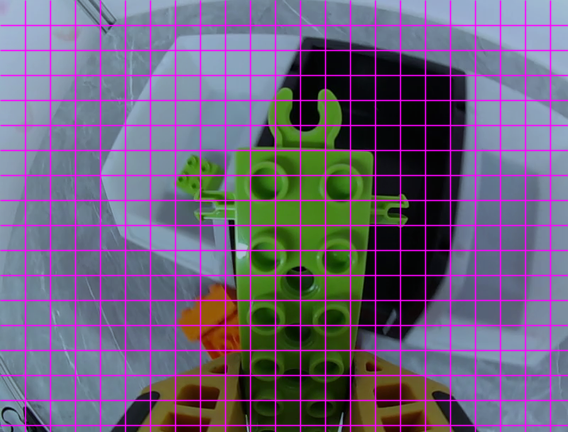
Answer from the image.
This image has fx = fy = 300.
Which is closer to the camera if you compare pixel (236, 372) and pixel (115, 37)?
Pretty sure it's pixel (236, 372).
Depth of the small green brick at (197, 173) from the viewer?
Somewhere near 24.0 centimeters.
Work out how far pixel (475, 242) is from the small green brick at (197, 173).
~23.5 centimeters
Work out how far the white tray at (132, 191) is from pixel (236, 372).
19.9 centimeters or so.
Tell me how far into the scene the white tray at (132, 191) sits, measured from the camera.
It's about 22.1 centimeters away.
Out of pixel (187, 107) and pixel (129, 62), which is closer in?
The nearer one is pixel (187, 107).
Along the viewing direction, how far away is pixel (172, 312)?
Estimated at 23.7 centimeters.
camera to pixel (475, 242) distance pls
Its depth is about 20.2 centimeters.
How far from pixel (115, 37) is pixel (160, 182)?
Straight line: 38.2 centimeters.
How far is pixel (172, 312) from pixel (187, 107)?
Somewhere around 18.9 centimeters.
